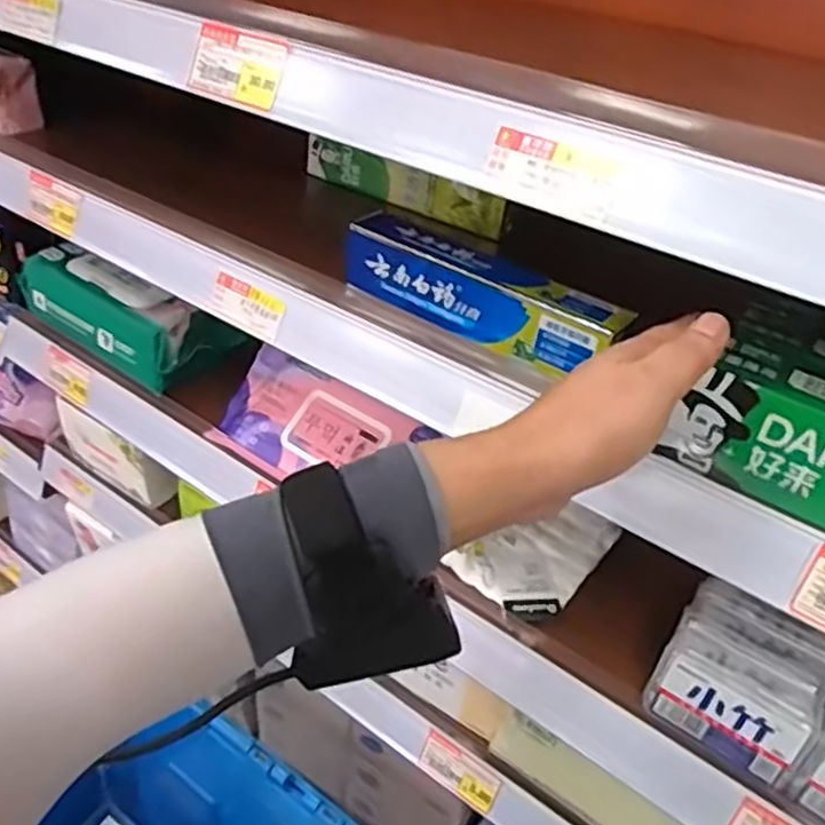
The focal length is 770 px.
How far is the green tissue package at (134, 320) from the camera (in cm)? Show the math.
Edges: (22, 262), (216, 365)
True size ~ 20.8 cm
Size in pixels = sqrt((216 - 22)**2 + (365 - 262)**2) = 220 px
Depth = focal length * true size / size in pixels = 770 * 20.8 / 220 = 72.8 cm
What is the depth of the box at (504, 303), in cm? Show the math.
Edges: (347, 230), (609, 345)
True size ~ 17.3 cm
Size in pixels = sqrt((609 - 347)**2 + (345 - 230)**2) = 286 px
Depth = focal length * true size / size in pixels = 770 * 17.3 / 286 = 46.6 cm
